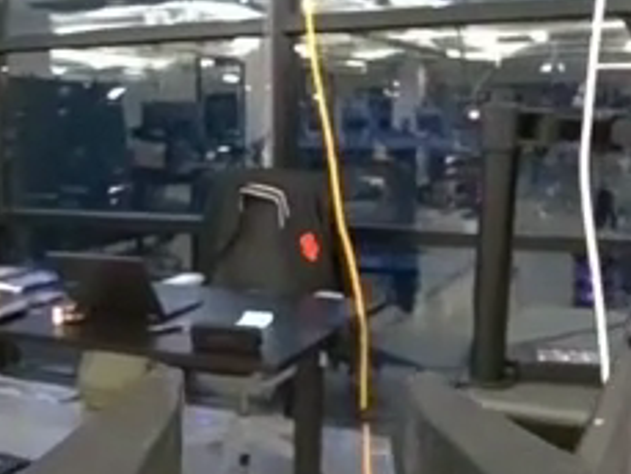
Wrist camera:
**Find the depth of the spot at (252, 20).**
3.93 metres from the camera.

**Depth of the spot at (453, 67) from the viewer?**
3.68 metres from the camera.

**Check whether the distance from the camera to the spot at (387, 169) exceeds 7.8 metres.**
No.

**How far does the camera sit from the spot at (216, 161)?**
Somewhere near 4.07 metres.

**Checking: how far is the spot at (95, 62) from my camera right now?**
4.19 metres, roughly.

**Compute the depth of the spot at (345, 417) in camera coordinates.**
Somewhere near 3.67 metres.

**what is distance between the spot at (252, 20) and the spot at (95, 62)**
Best guess: 0.82 metres.

